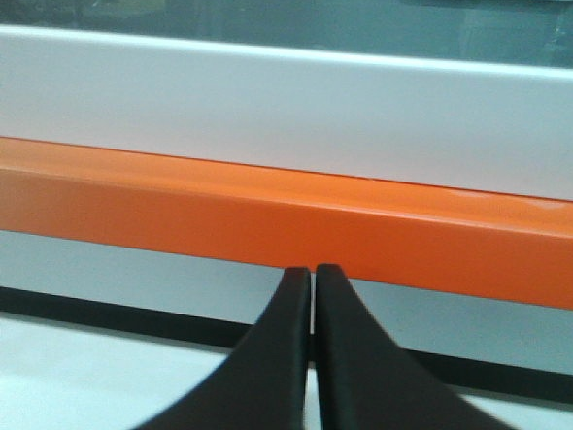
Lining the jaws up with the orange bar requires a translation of 56 millimeters to the right and 7 millimeters up.
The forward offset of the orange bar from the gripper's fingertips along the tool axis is 13 millimeters.
